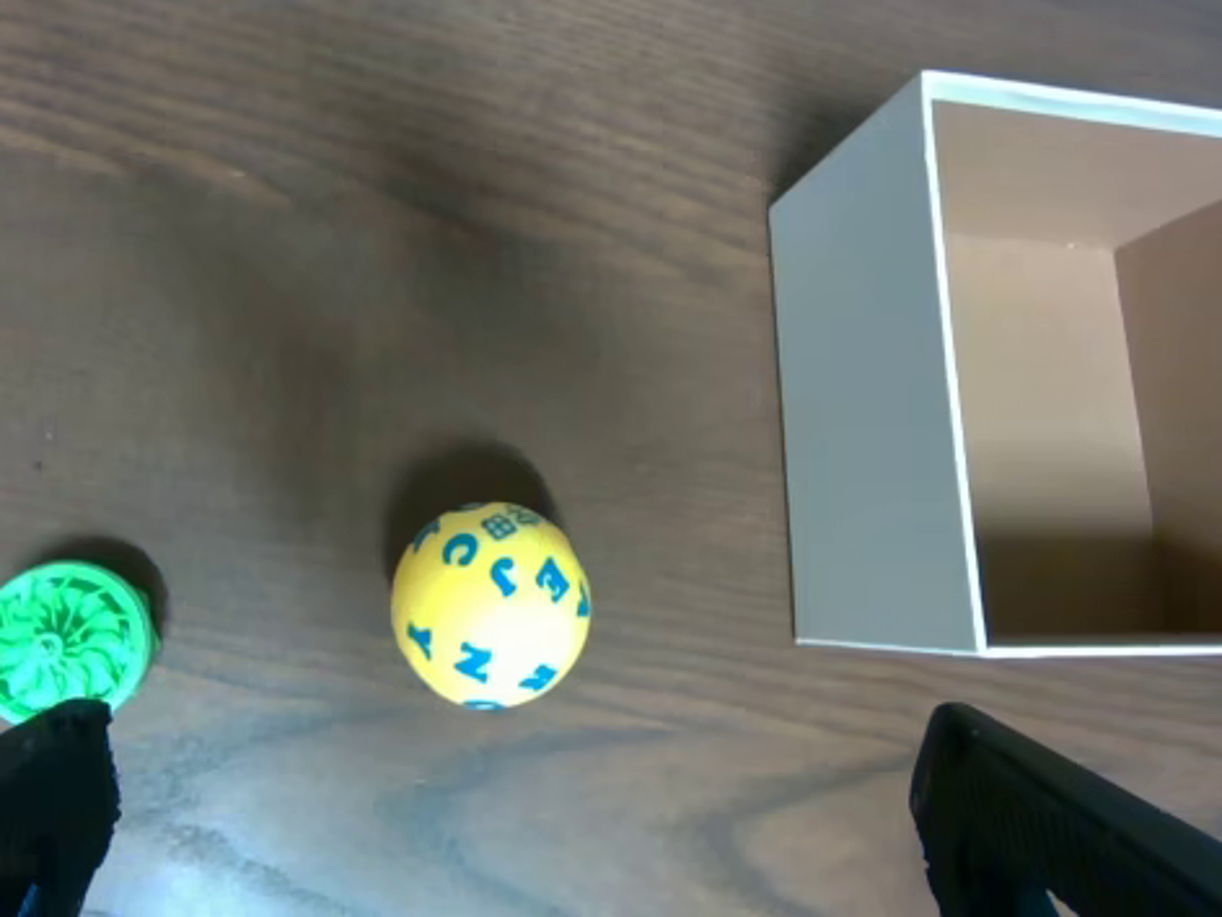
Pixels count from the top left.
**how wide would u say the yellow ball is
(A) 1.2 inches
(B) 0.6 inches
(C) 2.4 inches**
(C)

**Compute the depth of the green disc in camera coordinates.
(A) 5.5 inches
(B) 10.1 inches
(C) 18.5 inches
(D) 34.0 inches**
(B)

